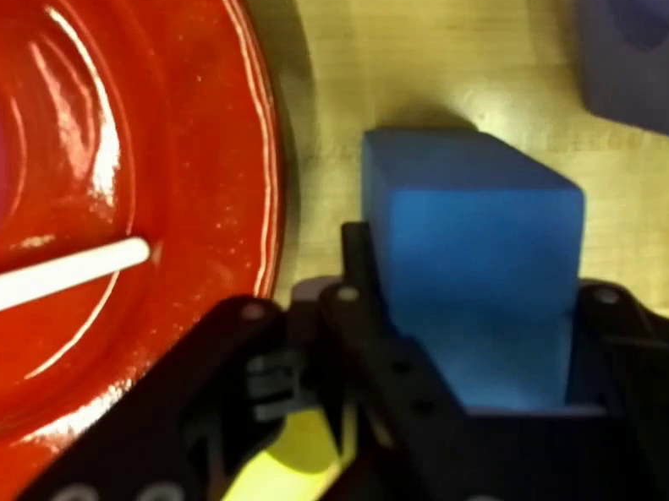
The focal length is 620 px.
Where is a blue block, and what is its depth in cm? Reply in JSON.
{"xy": [473, 212], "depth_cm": 11.8}
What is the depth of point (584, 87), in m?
0.182
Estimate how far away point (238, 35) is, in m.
0.162
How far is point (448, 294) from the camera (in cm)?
12.3
